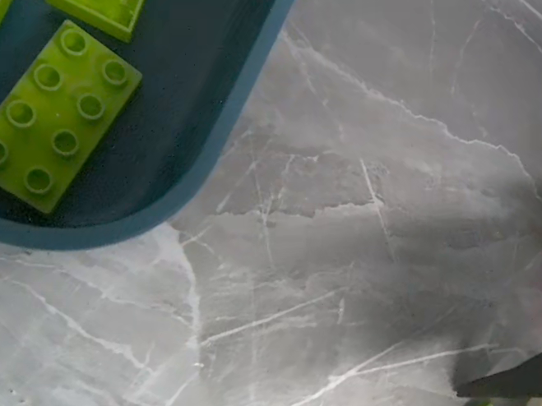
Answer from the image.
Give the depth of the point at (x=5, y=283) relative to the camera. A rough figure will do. 22 cm
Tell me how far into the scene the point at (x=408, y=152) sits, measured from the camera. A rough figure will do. 28 cm
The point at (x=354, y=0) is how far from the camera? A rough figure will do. 29 cm
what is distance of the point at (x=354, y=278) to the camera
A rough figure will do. 26 cm
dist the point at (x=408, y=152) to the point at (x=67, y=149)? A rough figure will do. 15 cm
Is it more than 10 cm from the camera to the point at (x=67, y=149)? yes
